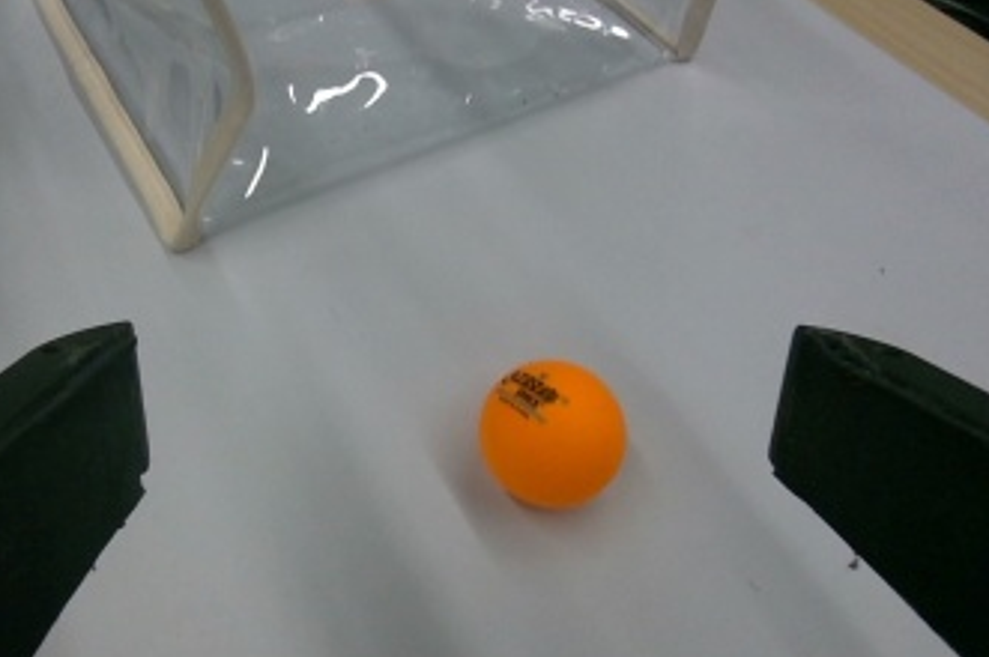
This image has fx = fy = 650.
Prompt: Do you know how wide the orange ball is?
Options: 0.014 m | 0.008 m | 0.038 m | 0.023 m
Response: 0.038 m

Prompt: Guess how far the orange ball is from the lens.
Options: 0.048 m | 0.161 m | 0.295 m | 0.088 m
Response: 0.161 m

